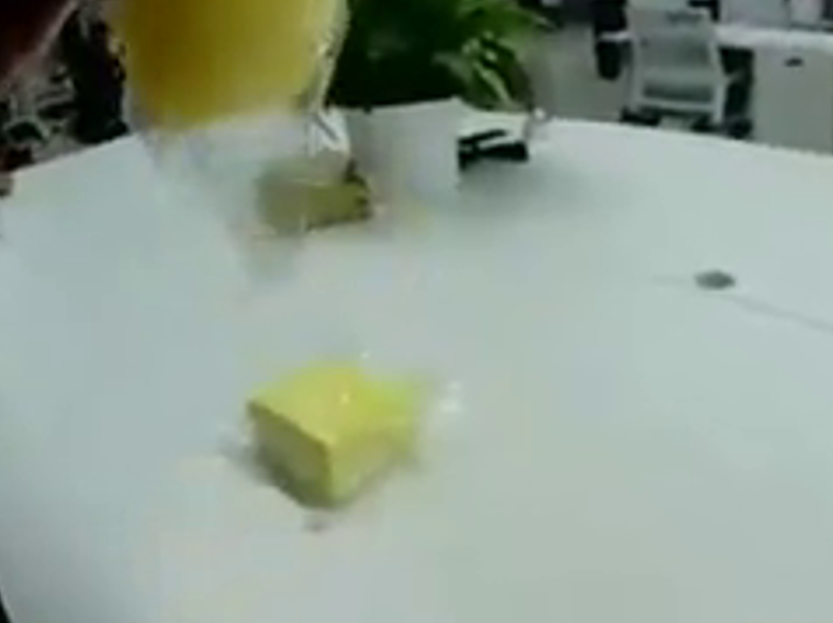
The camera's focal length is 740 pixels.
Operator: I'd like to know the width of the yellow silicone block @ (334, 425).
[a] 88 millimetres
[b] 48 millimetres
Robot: a
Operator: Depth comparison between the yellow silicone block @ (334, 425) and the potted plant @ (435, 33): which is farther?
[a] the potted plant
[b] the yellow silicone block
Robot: a
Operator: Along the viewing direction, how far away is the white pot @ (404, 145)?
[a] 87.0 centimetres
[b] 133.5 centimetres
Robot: a
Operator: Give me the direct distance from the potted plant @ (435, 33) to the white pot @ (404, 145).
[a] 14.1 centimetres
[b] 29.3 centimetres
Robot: a
